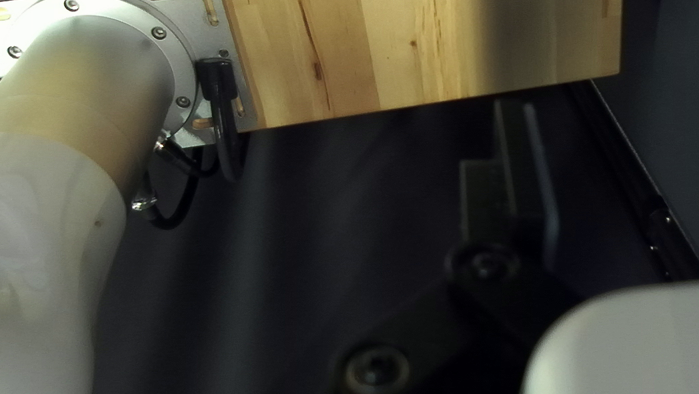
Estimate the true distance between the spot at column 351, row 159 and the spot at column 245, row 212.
About 13.1 centimetres.
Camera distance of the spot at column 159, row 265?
About 76.4 centimetres.
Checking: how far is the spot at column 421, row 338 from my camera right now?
About 9.9 centimetres.
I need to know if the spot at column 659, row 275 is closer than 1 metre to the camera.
Yes.
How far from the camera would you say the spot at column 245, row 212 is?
About 79.3 centimetres.
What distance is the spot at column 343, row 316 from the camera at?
About 67.9 centimetres.
